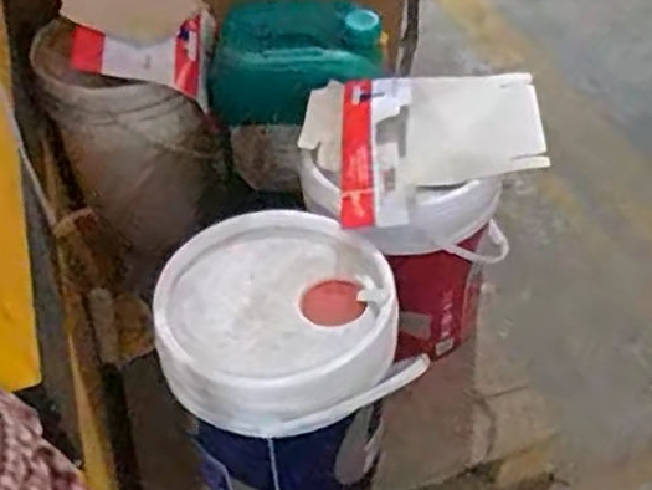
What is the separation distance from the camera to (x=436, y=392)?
1.450 meters

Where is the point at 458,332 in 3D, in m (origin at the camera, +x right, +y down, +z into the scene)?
(0.225, 0.148, 1.426)

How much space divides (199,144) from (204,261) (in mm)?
448

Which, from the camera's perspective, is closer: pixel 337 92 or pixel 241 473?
pixel 241 473

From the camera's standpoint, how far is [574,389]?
1640mm

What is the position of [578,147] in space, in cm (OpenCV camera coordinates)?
(64.9, -25.1, 216.1)

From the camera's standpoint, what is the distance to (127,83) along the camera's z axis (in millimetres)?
1402

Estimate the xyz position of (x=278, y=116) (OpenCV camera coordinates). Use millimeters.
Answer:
(-81, -221, 1452)

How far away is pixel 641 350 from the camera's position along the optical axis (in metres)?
1.724

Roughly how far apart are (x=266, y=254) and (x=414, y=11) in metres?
1.558

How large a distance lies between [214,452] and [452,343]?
18.99 inches

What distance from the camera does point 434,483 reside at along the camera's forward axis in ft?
4.583

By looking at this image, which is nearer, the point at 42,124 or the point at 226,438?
the point at 226,438

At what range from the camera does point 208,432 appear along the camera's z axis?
113.3cm

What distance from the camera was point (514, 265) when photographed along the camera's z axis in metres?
1.906

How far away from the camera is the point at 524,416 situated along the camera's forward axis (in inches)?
56.01

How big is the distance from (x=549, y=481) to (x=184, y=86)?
892mm

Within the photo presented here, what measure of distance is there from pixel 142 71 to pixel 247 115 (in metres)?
0.195

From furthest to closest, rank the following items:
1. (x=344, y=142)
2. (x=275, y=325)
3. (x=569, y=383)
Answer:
1. (x=569, y=383)
2. (x=344, y=142)
3. (x=275, y=325)

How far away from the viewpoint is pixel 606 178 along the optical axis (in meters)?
2.095

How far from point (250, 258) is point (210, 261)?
53mm

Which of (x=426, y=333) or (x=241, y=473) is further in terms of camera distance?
(x=426, y=333)

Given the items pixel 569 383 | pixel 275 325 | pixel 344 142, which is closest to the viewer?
pixel 275 325
